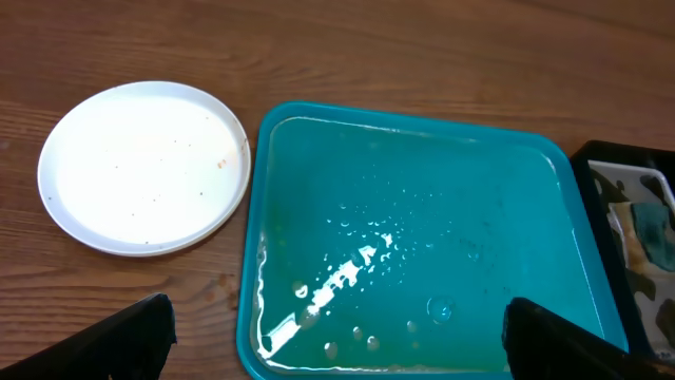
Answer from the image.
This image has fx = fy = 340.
Q: Looking at this photo, what's the depth of the plate located at <142, 164>?
[1] 572 millimetres
[2] 215 millimetres
[3] 350 millimetres
A: [3]
Q: How much distance lies between the plate located at <142, 164> and point <451, 240>, point to point?
[1] 343 millimetres
[2] 236 millimetres
A: [1]
Q: How far is the tray located at <548, 190> from where the picture was taken?
[1] 449 millimetres
[2] 228 millimetres
A: [1]
Q: How far from the camera would you say point <117, 116> is?
[1] 729 millimetres
[2] 357 millimetres
A: [2]
Q: From the camera, how far is point <446, 321>?
[1] 118 millimetres
[2] 68 millimetres
[3] 203 millimetres
[4] 350 millimetres
A: [4]
Q: Which of point <567, 244> and point <461, 43> is at the front, depth-wise?
[1] point <567, 244>
[2] point <461, 43>
A: [1]
Q: Measured from the camera, is point <451, 240> farther than point <630, 61>?
[1] No
[2] Yes
A: [1]
Q: Tell me how far into the scene point <83, 36> sits, measured from the camera.
[1] 587 millimetres
[2] 851 millimetres
[3] 405 millimetres
[4] 1235 millimetres
A: [3]
